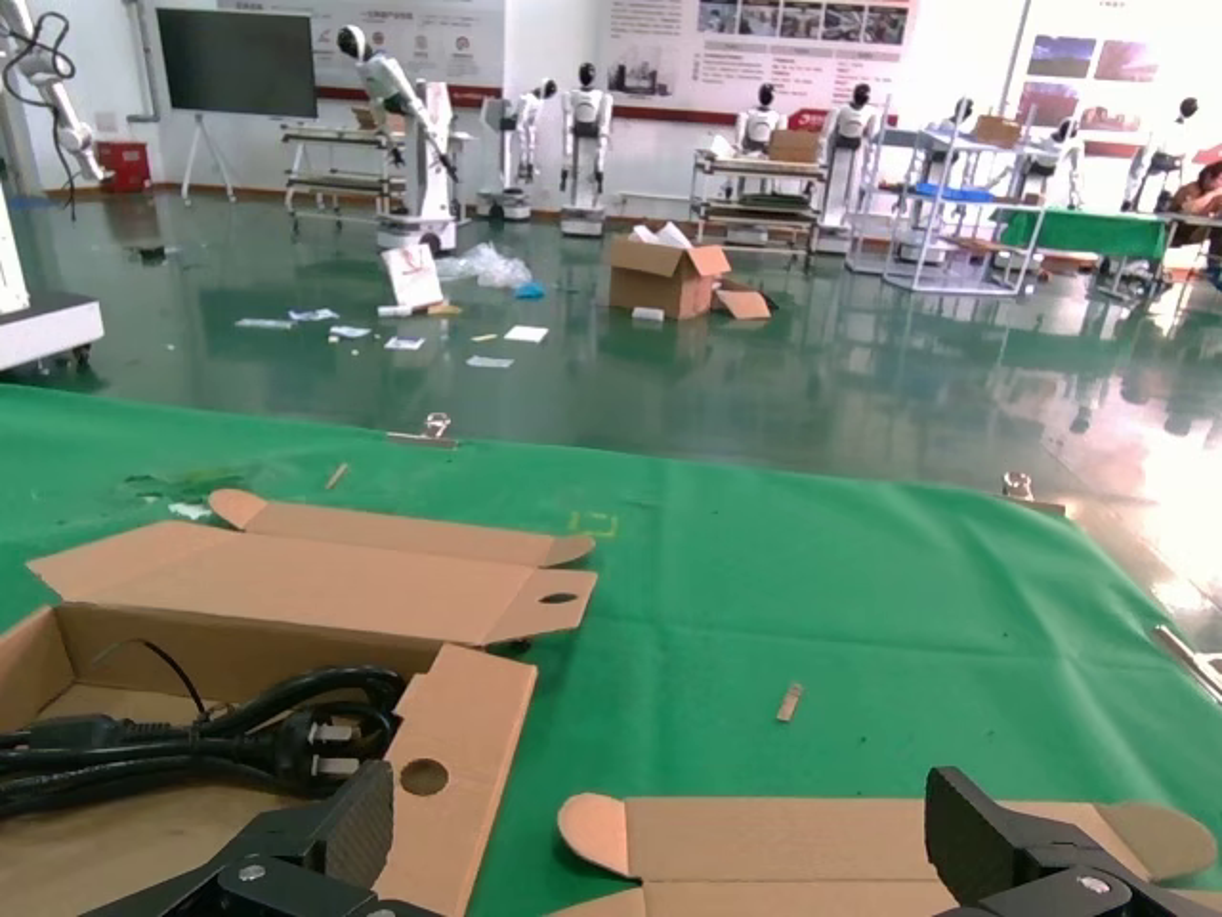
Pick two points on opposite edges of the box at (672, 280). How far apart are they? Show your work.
True span ~ 56.9 cm
Edges: (612, 274), (712, 284)
Span in pixels = sqrt((712 - 612)**2 + (284 - 274)**2) = 100 px
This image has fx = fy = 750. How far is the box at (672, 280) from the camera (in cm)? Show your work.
Depth = focal length * true span / span in pixels = 750 * 56.9 / 100 = 426.8 cm
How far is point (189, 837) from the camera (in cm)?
33.3
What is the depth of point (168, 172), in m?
5.94
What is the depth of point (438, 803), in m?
0.29
